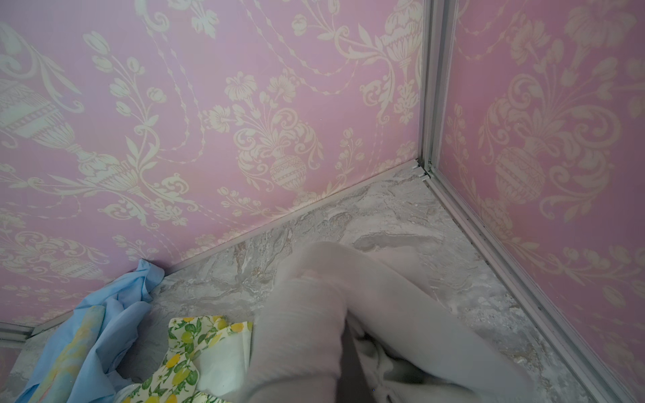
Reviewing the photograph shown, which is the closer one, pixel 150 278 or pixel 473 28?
pixel 473 28

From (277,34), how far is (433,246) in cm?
42.6

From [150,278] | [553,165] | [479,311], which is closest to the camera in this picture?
[553,165]

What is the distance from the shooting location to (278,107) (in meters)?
0.40

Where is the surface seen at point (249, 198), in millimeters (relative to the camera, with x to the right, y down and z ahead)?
(-174, 5, 530)

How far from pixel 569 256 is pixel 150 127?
0.65 m

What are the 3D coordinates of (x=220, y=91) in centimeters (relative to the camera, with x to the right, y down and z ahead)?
(-16.4, -15.5, 35.9)

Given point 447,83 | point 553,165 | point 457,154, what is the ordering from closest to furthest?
point 553,165 → point 447,83 → point 457,154

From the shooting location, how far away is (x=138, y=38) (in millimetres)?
291

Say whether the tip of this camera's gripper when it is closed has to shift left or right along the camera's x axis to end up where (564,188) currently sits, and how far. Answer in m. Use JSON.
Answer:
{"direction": "right", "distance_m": 0.302}

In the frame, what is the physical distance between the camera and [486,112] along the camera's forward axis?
0.36 meters

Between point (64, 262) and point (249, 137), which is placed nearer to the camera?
point (249, 137)

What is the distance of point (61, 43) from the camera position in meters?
0.28

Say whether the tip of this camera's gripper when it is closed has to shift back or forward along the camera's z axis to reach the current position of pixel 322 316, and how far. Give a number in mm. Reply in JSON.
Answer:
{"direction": "back", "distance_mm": 18}

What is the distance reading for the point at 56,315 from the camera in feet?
2.09

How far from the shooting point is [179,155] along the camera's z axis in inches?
16.27

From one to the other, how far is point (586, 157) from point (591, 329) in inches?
9.60

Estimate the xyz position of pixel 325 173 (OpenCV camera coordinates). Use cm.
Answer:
(0.2, -5.1, 53.9)

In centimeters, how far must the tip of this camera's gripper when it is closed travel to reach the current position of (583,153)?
33.8

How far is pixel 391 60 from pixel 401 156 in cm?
23.0

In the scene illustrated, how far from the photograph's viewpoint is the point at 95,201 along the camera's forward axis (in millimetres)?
432

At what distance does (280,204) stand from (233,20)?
1.178 ft

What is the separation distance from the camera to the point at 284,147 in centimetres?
45.9

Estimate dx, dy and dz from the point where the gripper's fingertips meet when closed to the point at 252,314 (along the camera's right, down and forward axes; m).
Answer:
(-0.146, 0.176, 0.367)

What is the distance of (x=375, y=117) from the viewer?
46.9cm

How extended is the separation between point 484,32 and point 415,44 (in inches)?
4.25

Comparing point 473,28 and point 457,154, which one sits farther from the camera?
point 457,154
